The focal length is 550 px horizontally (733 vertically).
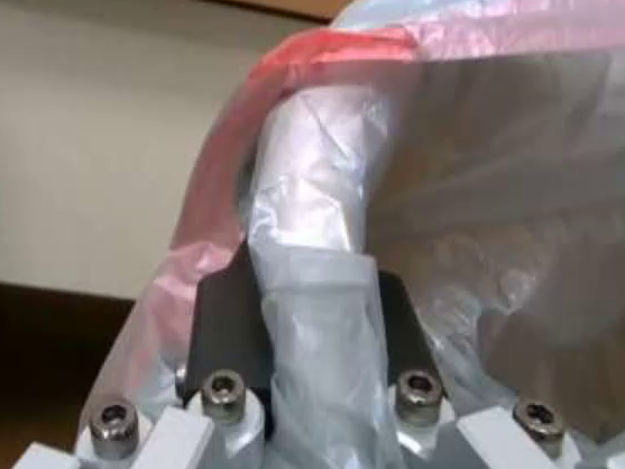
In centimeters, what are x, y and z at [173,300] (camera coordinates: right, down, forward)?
(-3.3, 1.1, 12.5)

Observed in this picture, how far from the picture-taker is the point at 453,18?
9.4 centimetres

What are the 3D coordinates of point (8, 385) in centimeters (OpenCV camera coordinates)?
(-33.1, 12.3, 55.5)

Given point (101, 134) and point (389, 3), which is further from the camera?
point (101, 134)

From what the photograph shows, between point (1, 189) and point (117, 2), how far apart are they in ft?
0.35

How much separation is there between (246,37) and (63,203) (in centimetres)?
12.7

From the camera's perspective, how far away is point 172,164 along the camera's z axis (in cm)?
30.9

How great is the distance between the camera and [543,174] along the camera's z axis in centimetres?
14.3

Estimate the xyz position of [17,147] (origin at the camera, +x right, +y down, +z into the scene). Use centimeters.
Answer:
(-16.4, -3.7, 28.7)

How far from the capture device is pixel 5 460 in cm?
48.6

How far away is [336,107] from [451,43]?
20 millimetres

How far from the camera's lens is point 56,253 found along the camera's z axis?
1.023ft

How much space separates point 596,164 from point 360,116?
3.00 inches

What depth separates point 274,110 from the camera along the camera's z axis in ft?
0.32

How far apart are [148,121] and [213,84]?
0.04 m

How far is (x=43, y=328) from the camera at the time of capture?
619mm

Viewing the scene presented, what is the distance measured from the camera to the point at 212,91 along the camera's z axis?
11.76 inches

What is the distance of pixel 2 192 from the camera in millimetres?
294

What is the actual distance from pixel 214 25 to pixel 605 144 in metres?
0.20
